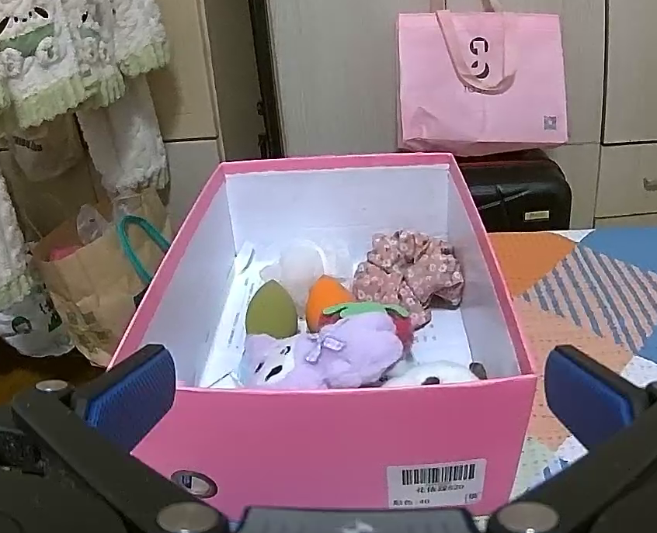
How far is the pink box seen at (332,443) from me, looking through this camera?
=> approx. 25.7 centimetres
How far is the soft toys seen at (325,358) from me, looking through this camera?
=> approx. 31.9 centimetres
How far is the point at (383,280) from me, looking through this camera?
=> approx. 45.5 centimetres
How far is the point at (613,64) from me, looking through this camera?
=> approx. 105.7 centimetres
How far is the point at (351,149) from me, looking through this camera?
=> approx. 117.7 centimetres
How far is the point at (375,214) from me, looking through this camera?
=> approx. 50.1 centimetres
